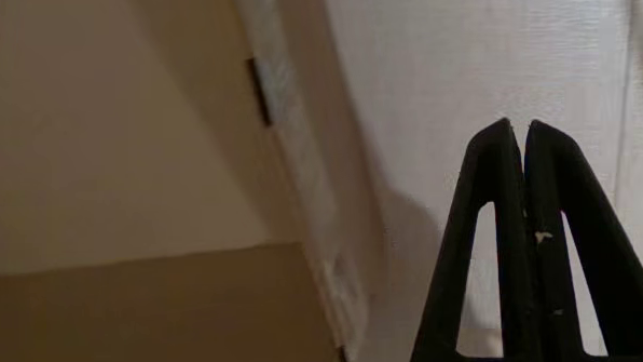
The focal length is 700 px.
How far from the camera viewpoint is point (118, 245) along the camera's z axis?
1.549ft

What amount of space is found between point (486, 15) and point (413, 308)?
0.199 meters

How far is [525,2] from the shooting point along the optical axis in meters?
0.347

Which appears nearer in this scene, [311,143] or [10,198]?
[311,143]

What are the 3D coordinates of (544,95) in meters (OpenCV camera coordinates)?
(0.123, -0.047, 0.370)

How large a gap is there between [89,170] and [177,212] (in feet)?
0.181

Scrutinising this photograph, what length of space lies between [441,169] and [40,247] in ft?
0.860

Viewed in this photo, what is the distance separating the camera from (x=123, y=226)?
0.463 meters

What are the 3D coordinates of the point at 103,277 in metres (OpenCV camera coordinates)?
(-0.134, 0.060, 0.477)

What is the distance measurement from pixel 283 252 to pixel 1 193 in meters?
0.172

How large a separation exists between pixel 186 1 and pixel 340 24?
0.079 metres

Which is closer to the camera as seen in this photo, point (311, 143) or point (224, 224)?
point (311, 143)

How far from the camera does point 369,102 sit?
394mm

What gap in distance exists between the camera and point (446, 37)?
36.6 cm

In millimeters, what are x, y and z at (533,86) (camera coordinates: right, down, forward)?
(117, -52, 369)

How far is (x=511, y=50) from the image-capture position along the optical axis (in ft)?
1.186

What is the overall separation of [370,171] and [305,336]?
100 millimetres

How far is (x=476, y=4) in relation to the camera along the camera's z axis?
35.3cm

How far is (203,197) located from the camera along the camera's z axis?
0.438 meters

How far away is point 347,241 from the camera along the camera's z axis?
0.353 meters
